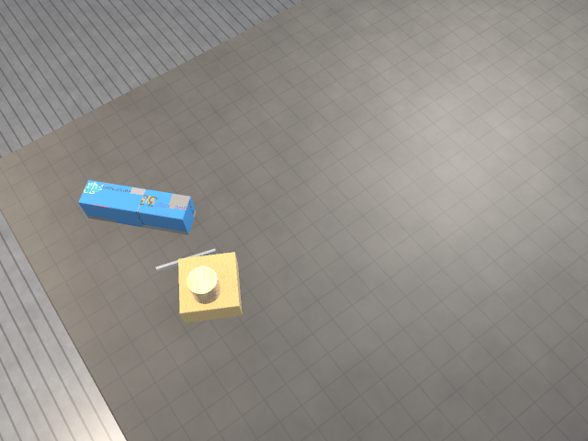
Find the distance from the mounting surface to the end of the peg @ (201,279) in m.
0.030 m.
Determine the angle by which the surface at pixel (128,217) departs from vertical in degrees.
0°.
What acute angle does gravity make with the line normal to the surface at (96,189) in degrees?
0°.
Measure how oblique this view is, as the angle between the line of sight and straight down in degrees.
30°.
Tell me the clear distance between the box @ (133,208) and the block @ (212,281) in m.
0.049 m.
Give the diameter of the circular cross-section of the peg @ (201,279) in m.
0.035 m.
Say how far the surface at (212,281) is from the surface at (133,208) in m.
0.161 m.
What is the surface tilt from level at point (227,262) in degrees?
0°.
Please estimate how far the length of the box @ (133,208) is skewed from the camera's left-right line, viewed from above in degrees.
12°.
